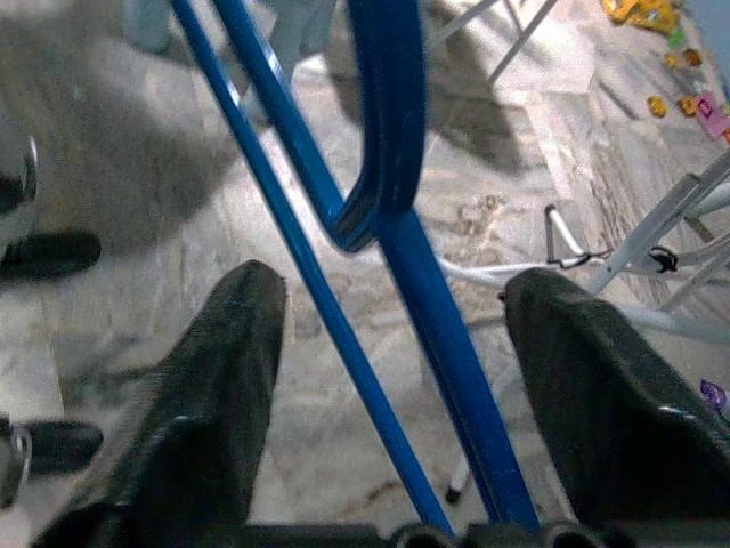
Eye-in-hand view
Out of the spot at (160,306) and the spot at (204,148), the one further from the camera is the spot at (204,148).
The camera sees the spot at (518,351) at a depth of 10.0 centimeters.
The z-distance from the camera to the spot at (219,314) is 7.5 centimeters.
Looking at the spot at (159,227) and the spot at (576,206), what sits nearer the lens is the spot at (159,227).
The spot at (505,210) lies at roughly 113.3 centimeters from the camera.
